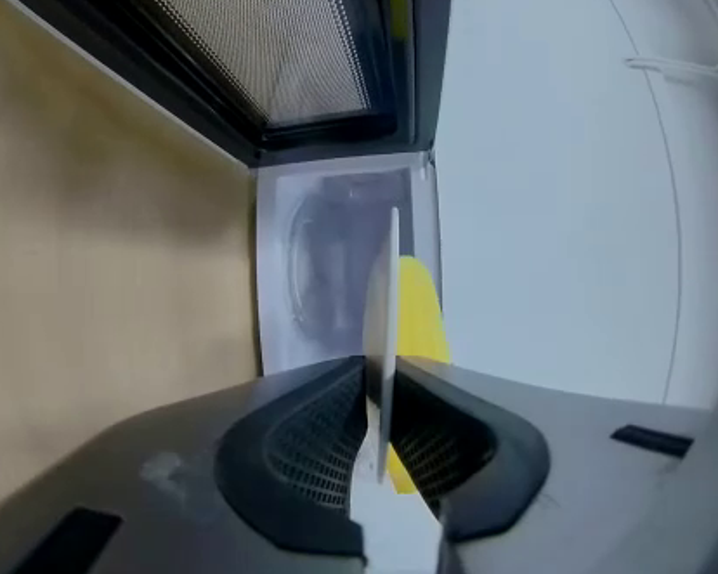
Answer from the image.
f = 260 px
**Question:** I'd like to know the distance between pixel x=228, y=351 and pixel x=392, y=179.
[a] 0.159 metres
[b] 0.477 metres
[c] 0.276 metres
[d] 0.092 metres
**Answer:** c

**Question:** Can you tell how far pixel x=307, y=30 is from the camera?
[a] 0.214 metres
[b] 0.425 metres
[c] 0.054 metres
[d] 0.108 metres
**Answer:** d

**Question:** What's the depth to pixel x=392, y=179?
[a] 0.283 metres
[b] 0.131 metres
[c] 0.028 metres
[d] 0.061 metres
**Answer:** a

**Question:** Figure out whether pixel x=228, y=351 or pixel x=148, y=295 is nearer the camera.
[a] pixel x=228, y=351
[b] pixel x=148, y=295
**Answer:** b

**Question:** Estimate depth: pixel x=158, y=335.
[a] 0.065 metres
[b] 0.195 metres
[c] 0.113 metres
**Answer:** b

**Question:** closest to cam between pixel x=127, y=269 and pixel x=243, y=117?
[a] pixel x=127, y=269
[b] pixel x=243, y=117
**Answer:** a

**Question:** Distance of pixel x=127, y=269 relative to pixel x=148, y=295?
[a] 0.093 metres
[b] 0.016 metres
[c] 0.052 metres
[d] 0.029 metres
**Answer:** d

